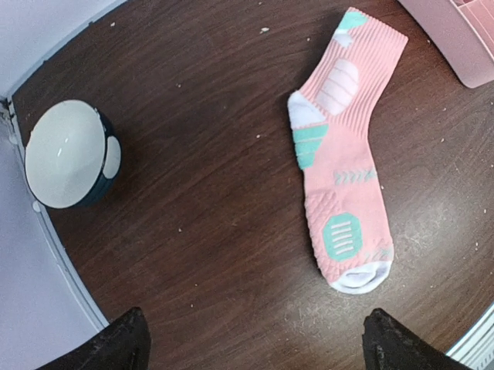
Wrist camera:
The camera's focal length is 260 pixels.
Determine if the end effector, advanced 9.7 centimeters along its pointing direction, would still be short of the pink sock located at (x=329, y=111). Answer in JSON.
Answer: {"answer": true}
For alignment with the pink sock located at (x=329, y=111), is a rightward move of the end effector required? Answer in JSON.
Answer: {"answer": true}
Looking at the wrist camera feed, what's the up/down separation between the pink divided tray located at (x=457, y=35) and the gripper's pointing line in centimetres? Answer in JSON. Positive means down.
Answer: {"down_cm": -18.7}
The pink divided tray located at (x=457, y=35), relative to the gripper: left side or right side? Answer in JSON.
Answer: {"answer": "right"}
Please tell me if, in the camera image, the end effector must shift up or down to be aimed at the pink sock located at (x=329, y=111). Answer in JSON.
Answer: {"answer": "up"}
How far is it, along the gripper's heading, from the fingertips to the pink divided tray located at (x=457, y=35) in centimetres? Answer in JSON.
Answer: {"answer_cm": 24.0}
